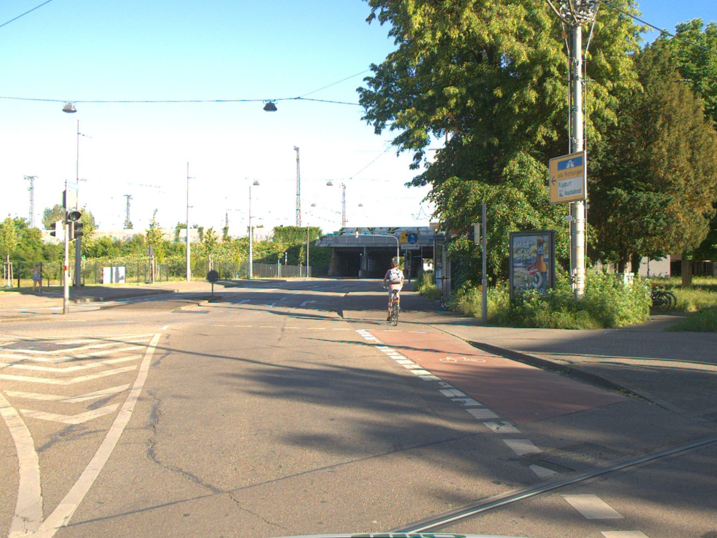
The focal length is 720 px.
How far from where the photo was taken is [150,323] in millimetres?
20393

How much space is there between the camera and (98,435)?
685cm

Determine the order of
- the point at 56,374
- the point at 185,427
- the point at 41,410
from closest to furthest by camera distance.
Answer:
1. the point at 185,427
2. the point at 41,410
3. the point at 56,374

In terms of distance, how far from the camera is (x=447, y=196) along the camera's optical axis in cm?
2620

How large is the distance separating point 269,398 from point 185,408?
1.09 meters

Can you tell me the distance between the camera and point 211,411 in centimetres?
770

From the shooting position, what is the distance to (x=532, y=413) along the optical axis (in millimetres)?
7717

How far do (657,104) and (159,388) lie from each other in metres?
22.6

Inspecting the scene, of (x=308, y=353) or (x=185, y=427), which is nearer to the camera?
(x=185, y=427)

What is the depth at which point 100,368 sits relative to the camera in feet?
35.4

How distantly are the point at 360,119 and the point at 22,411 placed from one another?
2273 cm

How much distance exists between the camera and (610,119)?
25.7 m

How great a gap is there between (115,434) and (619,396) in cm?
578

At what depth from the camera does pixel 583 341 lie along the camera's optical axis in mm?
15421

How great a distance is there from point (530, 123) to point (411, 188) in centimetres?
605

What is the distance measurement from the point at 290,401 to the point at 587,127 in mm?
19650

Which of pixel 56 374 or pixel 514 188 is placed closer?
pixel 56 374

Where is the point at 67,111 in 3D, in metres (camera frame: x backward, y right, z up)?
(-31.53, -12.60, 6.50)

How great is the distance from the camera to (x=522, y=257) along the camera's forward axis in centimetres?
2129

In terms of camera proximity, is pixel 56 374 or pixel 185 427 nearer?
pixel 185 427

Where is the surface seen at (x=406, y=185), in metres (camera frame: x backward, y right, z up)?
(-28.50, 1.91, 3.15)

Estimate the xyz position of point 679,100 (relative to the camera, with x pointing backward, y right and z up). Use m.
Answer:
(-25.70, 11.48, 5.77)

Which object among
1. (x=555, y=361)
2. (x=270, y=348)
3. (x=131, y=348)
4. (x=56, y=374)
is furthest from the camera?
(x=270, y=348)
